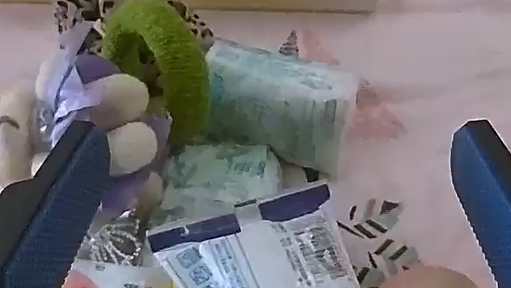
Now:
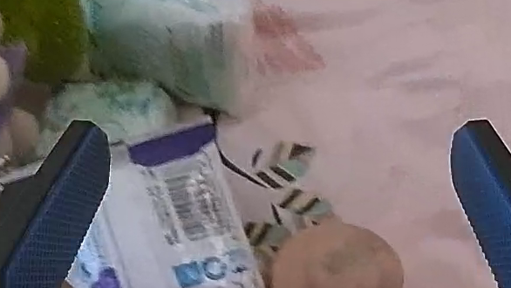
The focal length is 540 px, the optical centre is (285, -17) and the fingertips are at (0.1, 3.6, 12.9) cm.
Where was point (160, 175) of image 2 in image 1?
[289, 229]
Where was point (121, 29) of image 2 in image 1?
[239, 99]
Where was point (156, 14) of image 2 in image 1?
[273, 88]
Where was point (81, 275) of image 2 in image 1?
out of view
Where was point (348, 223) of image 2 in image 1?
[434, 266]
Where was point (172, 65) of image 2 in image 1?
[283, 132]
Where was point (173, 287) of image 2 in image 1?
out of view
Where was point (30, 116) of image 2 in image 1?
[156, 175]
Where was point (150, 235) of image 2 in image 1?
[285, 278]
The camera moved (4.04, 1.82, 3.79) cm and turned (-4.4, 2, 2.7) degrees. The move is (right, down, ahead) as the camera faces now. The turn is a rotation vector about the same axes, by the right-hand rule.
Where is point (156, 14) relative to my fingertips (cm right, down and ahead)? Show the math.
Same point in image 1: (273, 88)
Lens distortion: small
With the camera's turn undone = (273, 88) rotated by (4.4, -2, -2.7) degrees = (258, 47)
Shift in x = 258 - 156 = 102 px
Pixels from centre = 258 - 285 = -27 px
Depth = (focal length * move right - pixels from centre * move ahead) / shift = (540 * 4.04 - (-27) * 3.79) / 102 = (2181.6 - (-102.33)) / 102 = 2283.93 / 102 = 22.4 cm
Right of the camera = (x - centre x) * depth / focal length = (156 - 285) * 22.4 / 540 = -5.4 cm
Down from the camera = (y - centre y) * depth / focal length = (14 - (-17)) * 22.4 / 540 = 1.3 cm
Offset = (right, down, depth) - fingertips = (-5.4, 1.3, 22.4) - (0.1, 3.6, 12.9) = (-5.5, -2.3, 9.5) cm
Between the fingers? no
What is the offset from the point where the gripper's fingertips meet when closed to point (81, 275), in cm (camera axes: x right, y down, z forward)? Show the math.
Same point in image 1: out of view, so can't triangulate
Estimated depth ~ 14.7 cm
Right of the camera ~ -6.6 cm
Down from the camera ~ 9.4 cm
Offset = (right, down, depth) - fingertips = (-6.6, 9.4, 14.7) - (0.1, 3.6, 12.9) = (-6.7, 5.8, 1.8) cm
Between the fingers? no
